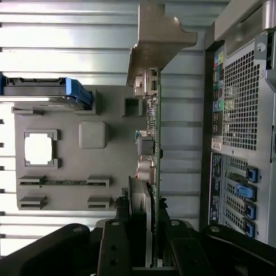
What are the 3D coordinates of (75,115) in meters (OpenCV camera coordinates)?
(-0.103, -0.037, 0.369)

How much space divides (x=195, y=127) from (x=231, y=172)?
0.293 ft

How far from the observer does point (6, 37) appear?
36.5 cm

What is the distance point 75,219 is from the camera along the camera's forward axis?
1.255 ft

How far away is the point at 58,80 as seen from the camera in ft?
0.725

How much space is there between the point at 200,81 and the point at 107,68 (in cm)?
15.4

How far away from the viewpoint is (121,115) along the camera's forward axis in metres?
0.346

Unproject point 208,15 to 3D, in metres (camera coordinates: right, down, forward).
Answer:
(0.115, -0.199, 0.372)

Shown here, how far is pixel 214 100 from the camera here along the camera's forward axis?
362mm

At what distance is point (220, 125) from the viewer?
1.105 ft

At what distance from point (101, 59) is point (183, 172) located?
23.3 centimetres

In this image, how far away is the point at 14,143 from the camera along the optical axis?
0.372 meters

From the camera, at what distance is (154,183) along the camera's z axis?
0.133 m

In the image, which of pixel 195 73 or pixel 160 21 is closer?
pixel 160 21

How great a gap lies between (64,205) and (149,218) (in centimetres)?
29.1

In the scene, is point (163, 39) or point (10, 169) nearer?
point (163, 39)

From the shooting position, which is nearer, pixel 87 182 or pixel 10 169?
pixel 87 182

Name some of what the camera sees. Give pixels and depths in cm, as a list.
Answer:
- fixture [93,172]: 37.4 cm
- gpu [152,143]: 13.7 cm
- silver bracket [160,40]: 9.6 cm
